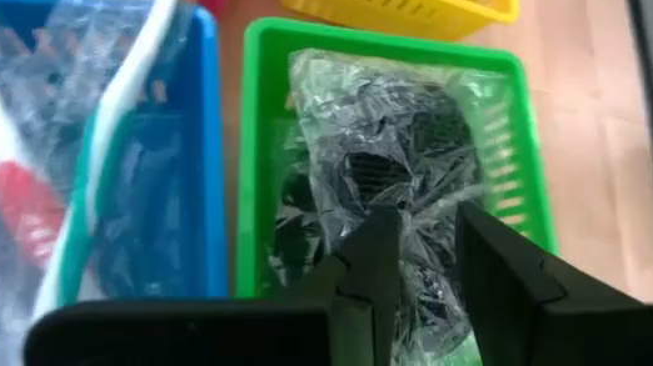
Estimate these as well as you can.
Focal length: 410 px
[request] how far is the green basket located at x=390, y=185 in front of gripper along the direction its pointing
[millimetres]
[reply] Approximately 41 mm.
